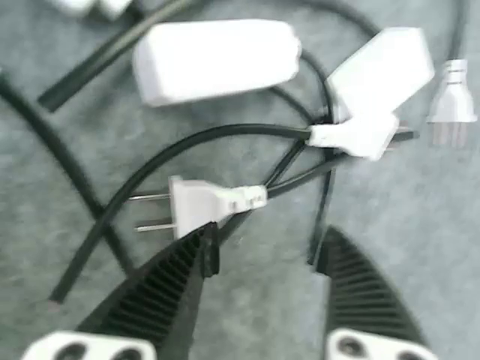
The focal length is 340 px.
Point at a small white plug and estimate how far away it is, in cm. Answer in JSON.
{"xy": [364, 136], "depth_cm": 17.2}
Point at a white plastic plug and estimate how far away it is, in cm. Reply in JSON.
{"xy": [185, 61], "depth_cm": 9.9}
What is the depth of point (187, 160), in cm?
13.9
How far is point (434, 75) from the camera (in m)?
0.207
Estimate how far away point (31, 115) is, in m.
0.109
